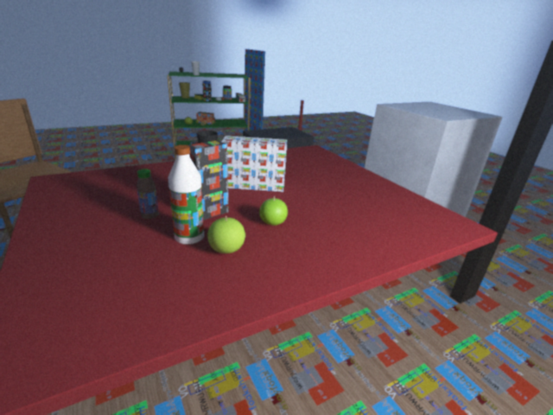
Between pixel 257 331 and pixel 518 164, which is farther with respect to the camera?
pixel 518 164

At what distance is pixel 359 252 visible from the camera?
0.741 meters

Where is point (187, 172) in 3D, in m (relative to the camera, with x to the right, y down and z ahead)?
(-0.185, -0.073, 0.665)

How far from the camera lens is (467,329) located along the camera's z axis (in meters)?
1.614

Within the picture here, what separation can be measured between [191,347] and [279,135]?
1.961 metres

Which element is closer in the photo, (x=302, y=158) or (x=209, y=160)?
(x=209, y=160)

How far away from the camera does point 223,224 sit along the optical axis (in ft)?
2.222

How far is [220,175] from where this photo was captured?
81.1 cm

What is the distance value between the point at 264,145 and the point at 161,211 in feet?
1.140

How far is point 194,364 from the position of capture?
1362mm

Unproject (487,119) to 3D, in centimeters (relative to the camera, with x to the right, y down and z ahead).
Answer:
(121.4, -50.4, 184.4)

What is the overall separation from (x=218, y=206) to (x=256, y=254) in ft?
0.667

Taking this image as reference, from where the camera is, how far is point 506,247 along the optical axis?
2322 mm

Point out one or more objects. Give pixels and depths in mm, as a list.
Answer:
- box [212, 175]: 795 mm
- bottle [186, 198]: 680 mm

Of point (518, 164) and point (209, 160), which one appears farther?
point (518, 164)

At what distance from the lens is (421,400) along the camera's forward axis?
1275mm

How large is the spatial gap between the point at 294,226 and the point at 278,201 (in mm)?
79

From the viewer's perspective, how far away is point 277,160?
96.8 centimetres
